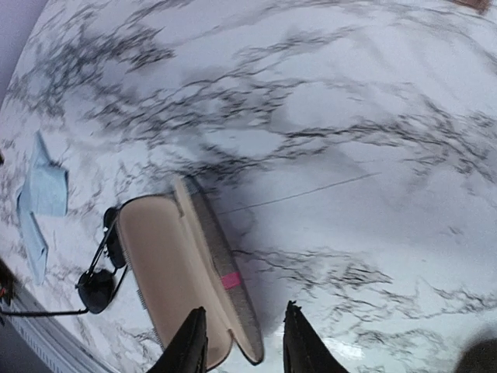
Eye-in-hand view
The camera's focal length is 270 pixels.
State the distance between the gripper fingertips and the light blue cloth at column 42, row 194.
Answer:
Approx. 38.6 centimetres
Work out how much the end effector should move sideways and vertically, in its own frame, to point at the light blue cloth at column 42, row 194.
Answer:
30.3 centimetres left, 7.0 centimetres down
